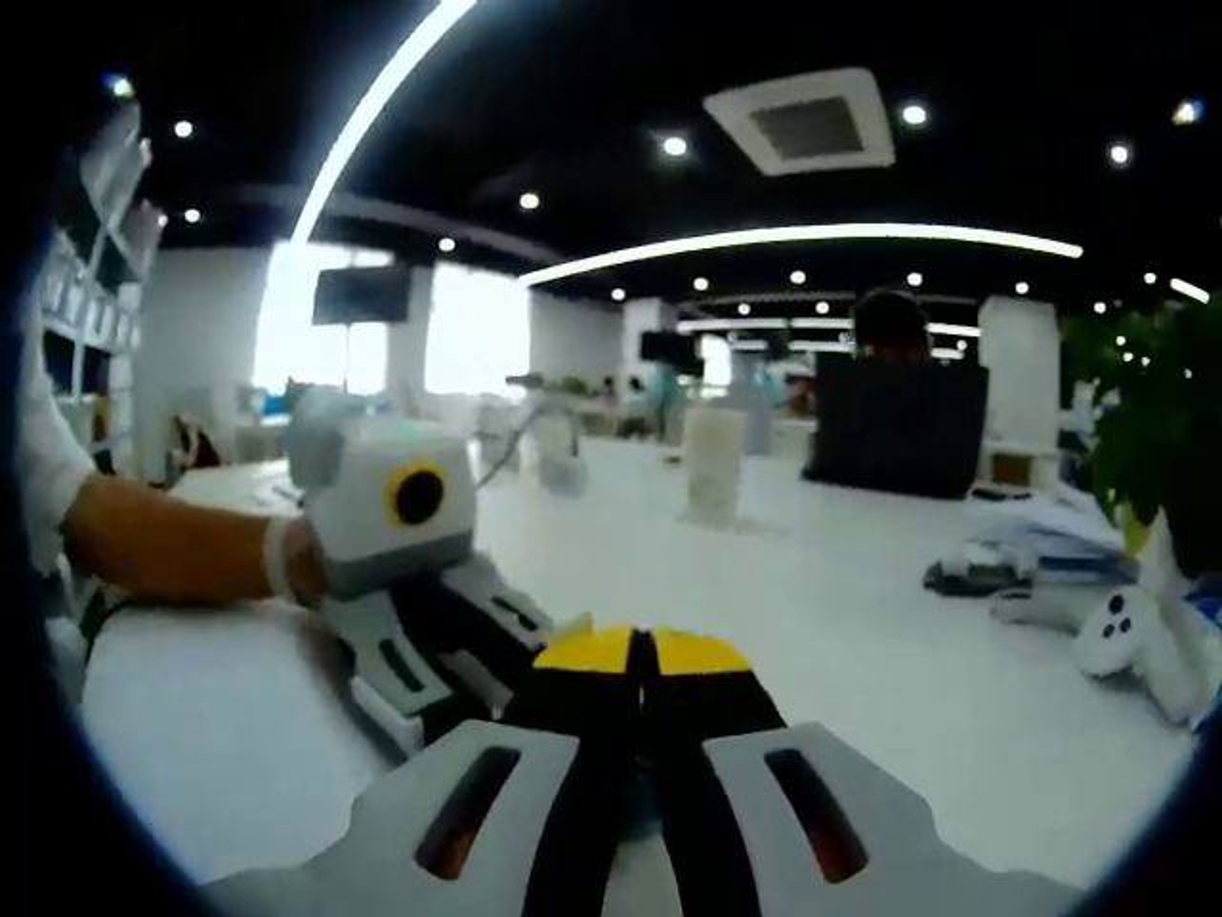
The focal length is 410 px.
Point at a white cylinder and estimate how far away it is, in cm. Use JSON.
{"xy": [715, 430], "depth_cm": 44.2}
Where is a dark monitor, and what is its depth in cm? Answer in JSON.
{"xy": [350, 295], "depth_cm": 172.4}
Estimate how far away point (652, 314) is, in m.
6.086
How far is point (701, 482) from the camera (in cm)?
45.5
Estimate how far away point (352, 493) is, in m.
0.120
